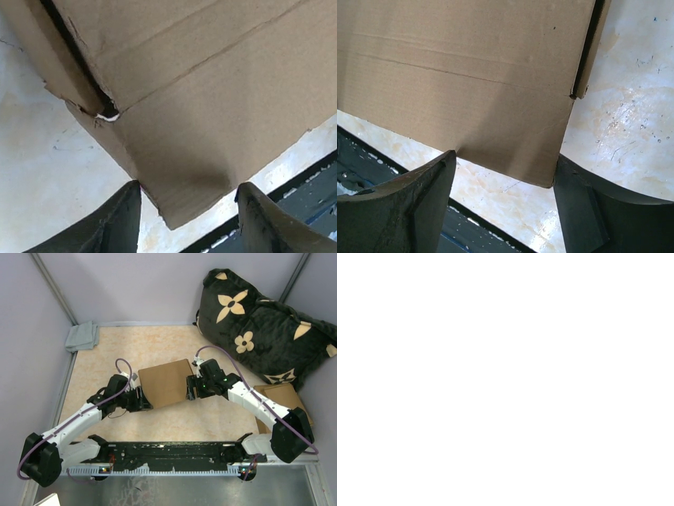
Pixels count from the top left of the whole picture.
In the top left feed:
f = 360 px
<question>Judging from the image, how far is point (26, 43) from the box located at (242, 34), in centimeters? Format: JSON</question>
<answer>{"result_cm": 9.1}</answer>
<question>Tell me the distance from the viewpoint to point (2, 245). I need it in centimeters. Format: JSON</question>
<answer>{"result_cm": 19.4}</answer>
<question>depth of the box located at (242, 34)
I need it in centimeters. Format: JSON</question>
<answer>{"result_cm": 13.6}</answer>
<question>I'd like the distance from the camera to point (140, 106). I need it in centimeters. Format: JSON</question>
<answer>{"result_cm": 12.4}</answer>
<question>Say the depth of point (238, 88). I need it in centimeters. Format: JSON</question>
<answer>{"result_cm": 14.2}</answer>
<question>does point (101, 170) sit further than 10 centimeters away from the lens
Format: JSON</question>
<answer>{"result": true}</answer>
